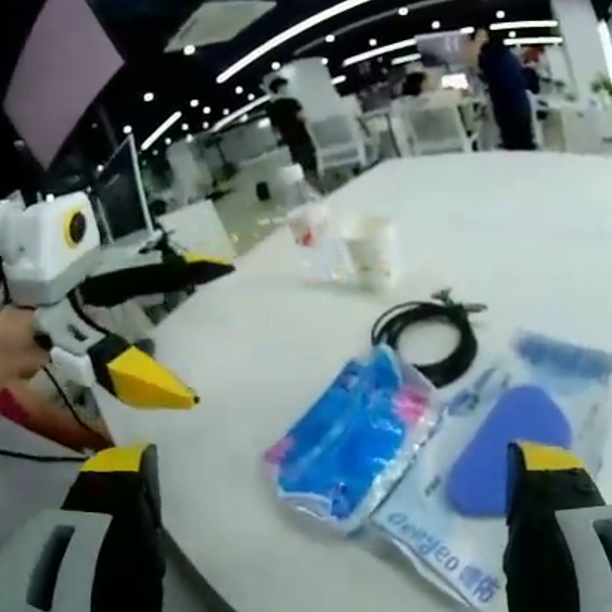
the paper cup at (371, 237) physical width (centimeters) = 6.4
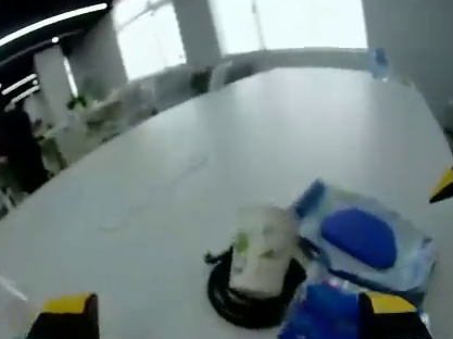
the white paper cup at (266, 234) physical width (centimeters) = 5.6
